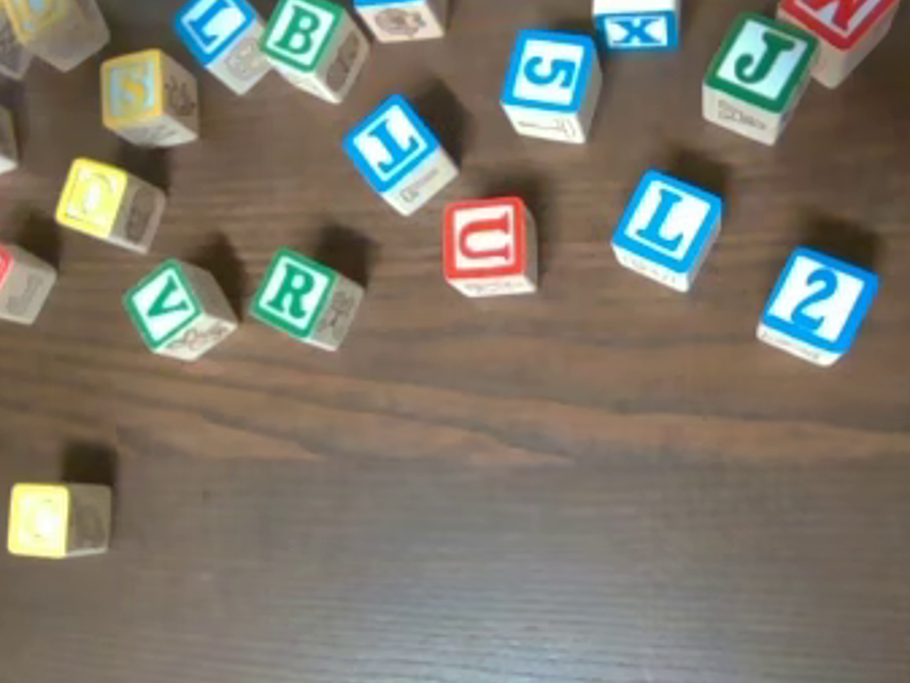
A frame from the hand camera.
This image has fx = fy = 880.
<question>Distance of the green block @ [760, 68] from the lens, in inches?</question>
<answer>12.0 inches</answer>
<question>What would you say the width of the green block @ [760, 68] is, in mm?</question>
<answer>31 millimeters</answer>
